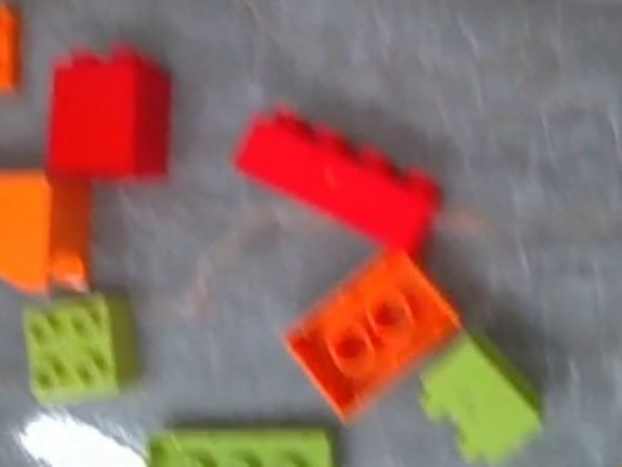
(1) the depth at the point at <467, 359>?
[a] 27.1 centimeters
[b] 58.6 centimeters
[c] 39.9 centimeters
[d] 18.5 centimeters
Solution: a
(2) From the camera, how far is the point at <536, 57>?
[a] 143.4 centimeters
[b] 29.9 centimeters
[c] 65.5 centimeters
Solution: b
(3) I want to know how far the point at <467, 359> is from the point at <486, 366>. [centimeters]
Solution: 0.6 centimeters
